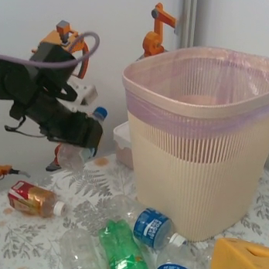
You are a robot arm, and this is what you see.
For the bin @ (206, 167), is its width over 100 mm?
Answer: Yes.
The bin @ (206, 167) — how long is it (millimeters)? Just the number.
Answer: 352
Checking: how far is the bin @ (206, 167) from my camera right now (millimeters)? Just the number.
Answer: 469
